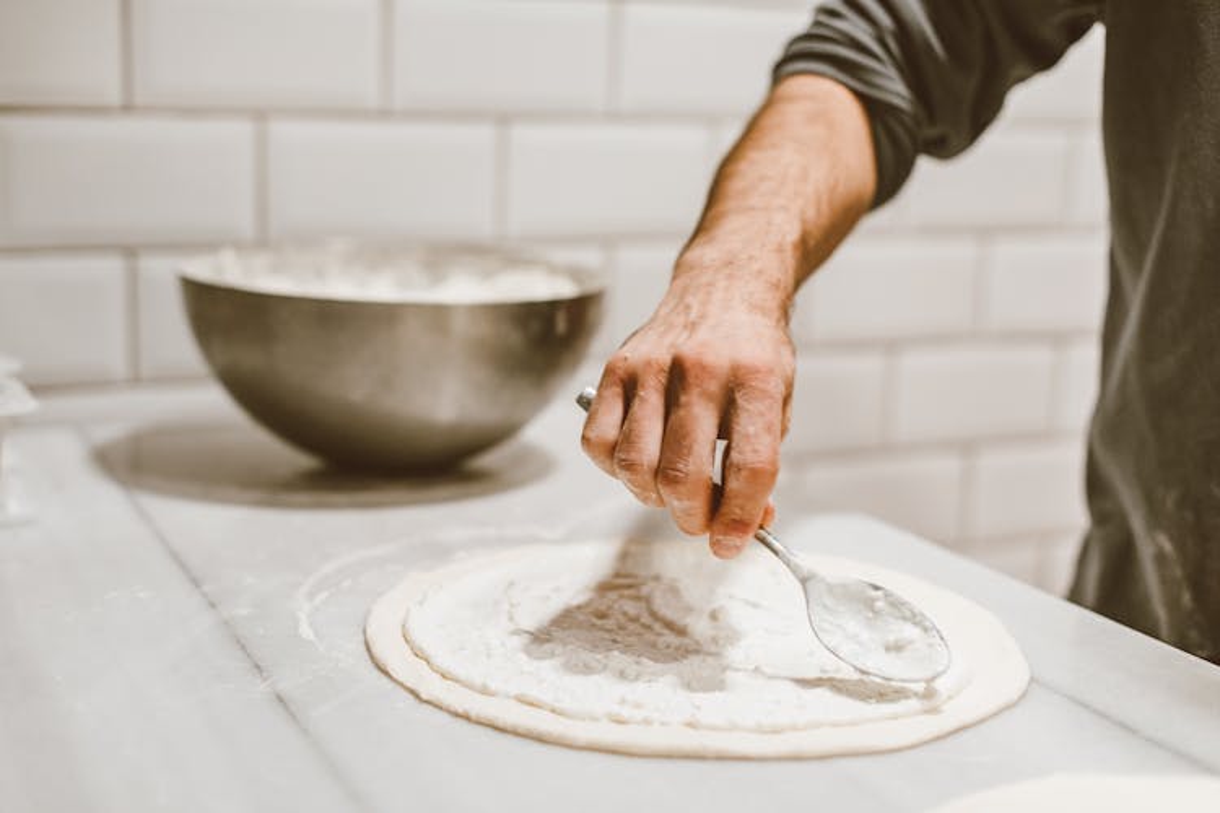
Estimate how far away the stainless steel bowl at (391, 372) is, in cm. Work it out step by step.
Edges: (182, 305), (604, 305)
Real size ≈ 29.6 cm
Size in pixels = 604 − 182 = 422 px
Focal length ≈ 1400 px
Distance from the camera = focal length × real size / size in pixels = 1400 × 29.6 / 422 = 98.2 cm
